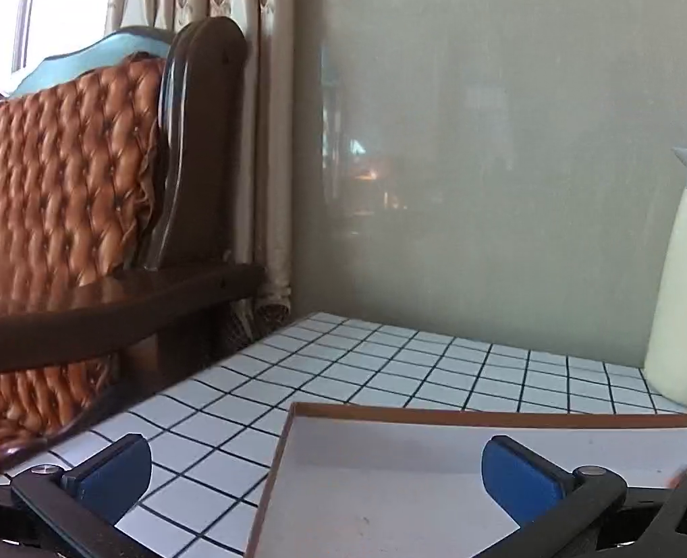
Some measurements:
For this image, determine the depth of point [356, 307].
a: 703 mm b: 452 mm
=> a
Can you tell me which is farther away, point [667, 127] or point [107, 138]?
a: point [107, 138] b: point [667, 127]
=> a
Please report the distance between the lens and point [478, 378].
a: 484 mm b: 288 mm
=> a
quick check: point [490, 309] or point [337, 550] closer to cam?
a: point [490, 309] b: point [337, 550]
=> b
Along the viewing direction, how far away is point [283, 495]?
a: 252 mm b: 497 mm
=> a
